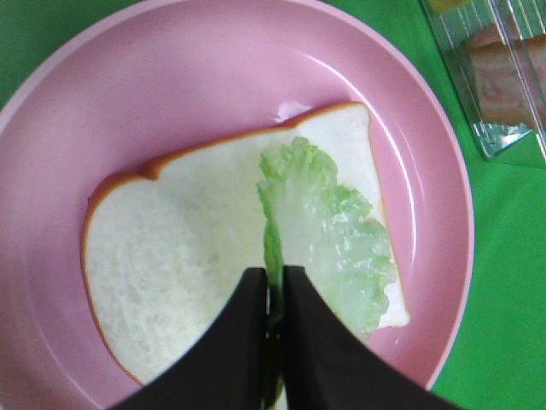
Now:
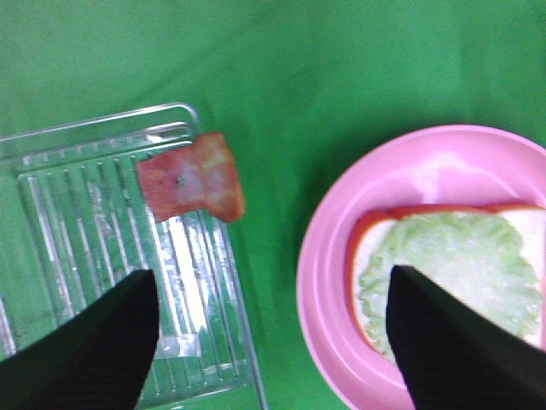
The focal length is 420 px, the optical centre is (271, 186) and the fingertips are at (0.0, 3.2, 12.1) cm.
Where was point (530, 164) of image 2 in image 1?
[326, 42]
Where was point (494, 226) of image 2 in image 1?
[300, 154]
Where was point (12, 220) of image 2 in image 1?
out of view
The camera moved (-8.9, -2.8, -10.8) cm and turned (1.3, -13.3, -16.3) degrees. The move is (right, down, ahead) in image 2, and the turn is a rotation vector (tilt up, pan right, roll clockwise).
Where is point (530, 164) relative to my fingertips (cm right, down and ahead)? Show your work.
In image 1: (326, 42)
Lens distortion: small
Without the rotation = (326, 42) rotated by (-1.3, 13.3, 16.3) degrees = (469, 80)
Disparity in y = 80 - 164 = -84 px
Pixels from centre = 80 - 186 = -106 px
Depth = (focal length * move down - pixels from centre * move ahead) / disparity = (420 * (-2.8) - (-106) * (-10.8)) / (-84) = (-1176 - 1144.8) / (-84) = -2320.8 / (-84) = 27.6 cm
Right of the camera: about 16.8 cm
Down from the camera: about -1.4 cm
Offset = (right, down, depth) - fingertips = (16.8, -1.4, 27.6) - (0.0, 3.2, 12.1) = (16.8, -4.6, 15.5) cm
If I closed now, would that point be between the fingertips? no
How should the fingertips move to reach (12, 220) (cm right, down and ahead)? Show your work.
In image 1: out of view, so can't triangulate
Estimated depth: about 27.6 cm
Right of the camera: about -16.8 cm
Down from the camera: about 2.2 cm
Offset = (right, down, depth) - fingertips = (-16.8, 2.2, 27.6) - (0.0, 3.2, 12.1) = (-16.8, -1.0, 15.5) cm
If I closed now, would that point be between the fingertips? no
